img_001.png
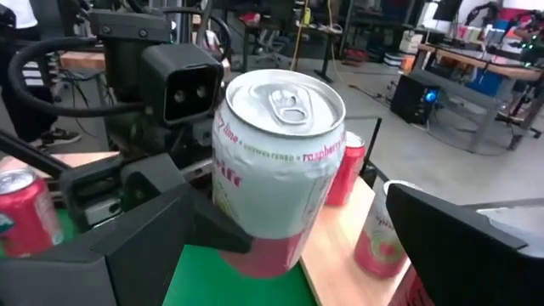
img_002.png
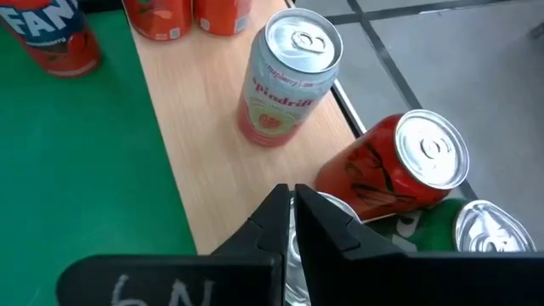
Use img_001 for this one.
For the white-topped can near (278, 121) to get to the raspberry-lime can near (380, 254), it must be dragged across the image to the right.
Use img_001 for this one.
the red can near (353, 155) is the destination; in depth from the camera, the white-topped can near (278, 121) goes farther
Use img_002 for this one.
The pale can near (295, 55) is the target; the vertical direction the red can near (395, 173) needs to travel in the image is up.
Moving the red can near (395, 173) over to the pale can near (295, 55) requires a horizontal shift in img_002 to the left.
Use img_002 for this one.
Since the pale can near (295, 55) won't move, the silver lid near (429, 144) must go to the left in the image to meet it.
